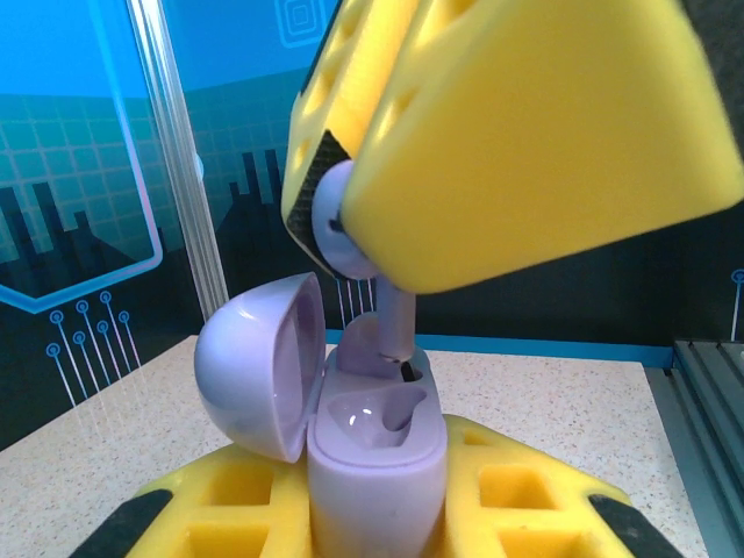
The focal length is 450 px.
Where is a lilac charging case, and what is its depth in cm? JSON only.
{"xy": [378, 465], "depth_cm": 5.6}
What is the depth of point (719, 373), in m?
0.50
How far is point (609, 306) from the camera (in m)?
0.60
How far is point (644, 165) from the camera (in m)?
0.04
